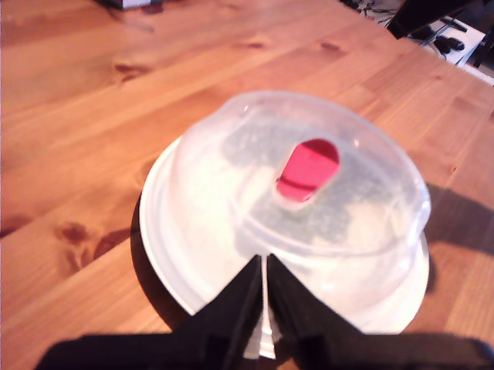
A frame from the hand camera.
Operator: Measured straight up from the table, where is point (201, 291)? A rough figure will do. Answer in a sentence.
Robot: Its height is 2 cm.
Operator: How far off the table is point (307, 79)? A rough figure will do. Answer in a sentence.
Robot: It's 0 cm up.
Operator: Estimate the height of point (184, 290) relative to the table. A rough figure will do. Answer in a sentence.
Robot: It's 2 cm up.
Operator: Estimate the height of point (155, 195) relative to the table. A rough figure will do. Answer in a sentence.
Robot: Its height is 3 cm.
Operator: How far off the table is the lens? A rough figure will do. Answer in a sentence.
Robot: The camera is at 20 cm.
